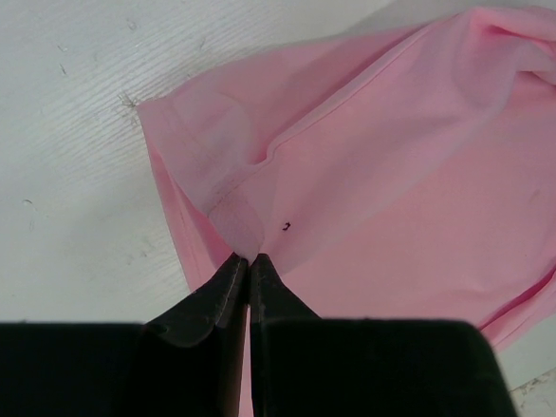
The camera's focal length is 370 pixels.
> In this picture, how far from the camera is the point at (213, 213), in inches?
Approx. 8.1 in.
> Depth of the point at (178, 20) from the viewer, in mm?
Approx. 226 mm.
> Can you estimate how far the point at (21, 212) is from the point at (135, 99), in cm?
Approx. 10.9 cm.
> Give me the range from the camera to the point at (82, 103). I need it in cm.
Approx. 22.9 cm.
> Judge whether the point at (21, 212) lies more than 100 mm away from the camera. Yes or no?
Yes.
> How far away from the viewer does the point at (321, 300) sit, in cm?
Approx. 30.5 cm.
